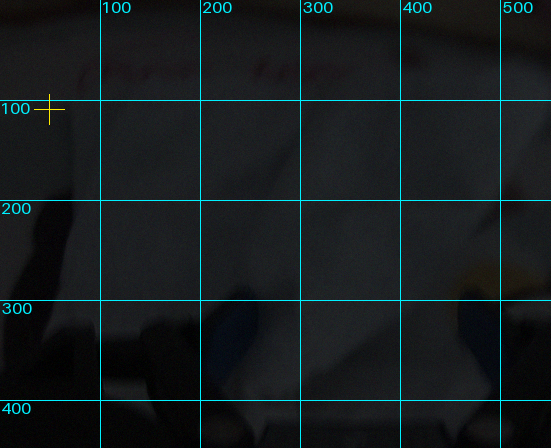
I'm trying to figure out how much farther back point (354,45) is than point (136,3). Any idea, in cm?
It's 7.1 cm deeper.

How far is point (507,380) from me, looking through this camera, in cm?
Somewhere near 7.2 cm.

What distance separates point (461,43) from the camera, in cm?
Depth: 47.9 cm.

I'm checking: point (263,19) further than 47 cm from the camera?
No.

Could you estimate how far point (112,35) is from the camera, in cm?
That's 28.0 cm.

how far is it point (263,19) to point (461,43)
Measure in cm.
About 26.3 cm.

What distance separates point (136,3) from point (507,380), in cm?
Close to 33.9 cm.

